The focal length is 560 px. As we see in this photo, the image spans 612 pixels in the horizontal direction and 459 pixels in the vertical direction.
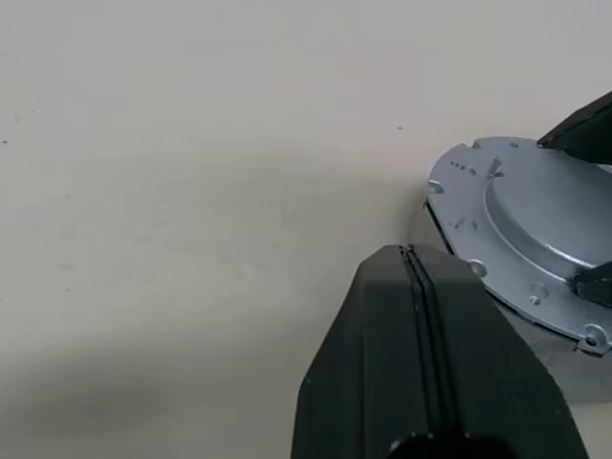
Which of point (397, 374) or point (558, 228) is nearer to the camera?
point (397, 374)

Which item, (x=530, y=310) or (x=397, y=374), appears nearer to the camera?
(x=397, y=374)

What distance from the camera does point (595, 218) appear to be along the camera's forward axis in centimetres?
16.5

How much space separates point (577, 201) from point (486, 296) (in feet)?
0.391

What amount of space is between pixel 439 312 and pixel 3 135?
200 millimetres

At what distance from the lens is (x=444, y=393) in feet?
0.200

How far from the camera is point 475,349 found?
0.064m

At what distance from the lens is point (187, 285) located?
0.175 m

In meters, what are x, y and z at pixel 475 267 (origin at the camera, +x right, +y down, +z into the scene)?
(0.048, 0.011, 0.155)

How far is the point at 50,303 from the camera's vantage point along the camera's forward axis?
0.165 meters

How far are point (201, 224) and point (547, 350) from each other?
11.7 centimetres

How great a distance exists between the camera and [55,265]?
0.175 meters

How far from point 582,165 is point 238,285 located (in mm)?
126

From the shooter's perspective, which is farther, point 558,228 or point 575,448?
point 558,228

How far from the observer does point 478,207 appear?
0.558ft

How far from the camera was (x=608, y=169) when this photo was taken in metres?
0.203

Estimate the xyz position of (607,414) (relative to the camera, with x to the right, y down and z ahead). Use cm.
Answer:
(9.5, 5.9, 16.7)

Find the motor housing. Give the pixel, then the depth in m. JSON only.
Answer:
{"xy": [595, 369], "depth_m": 0.148}
